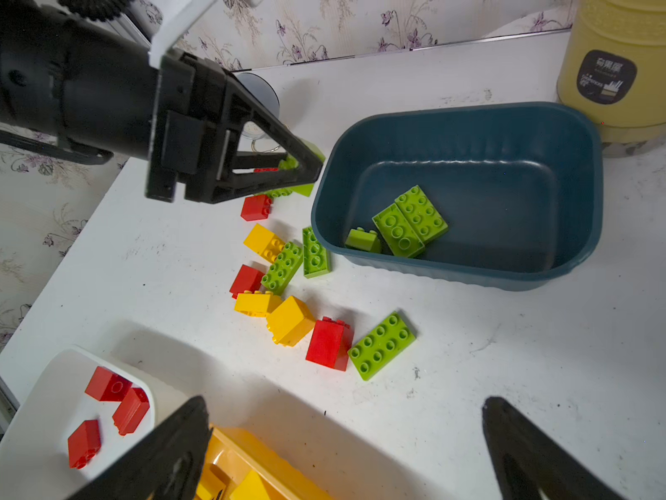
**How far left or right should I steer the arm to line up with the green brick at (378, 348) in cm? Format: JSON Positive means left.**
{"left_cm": -3.7}

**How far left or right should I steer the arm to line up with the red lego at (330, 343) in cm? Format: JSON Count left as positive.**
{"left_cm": 0.9}

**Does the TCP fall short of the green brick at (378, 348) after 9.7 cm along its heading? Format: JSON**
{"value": true}

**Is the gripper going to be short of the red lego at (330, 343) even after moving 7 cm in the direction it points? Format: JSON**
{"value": true}

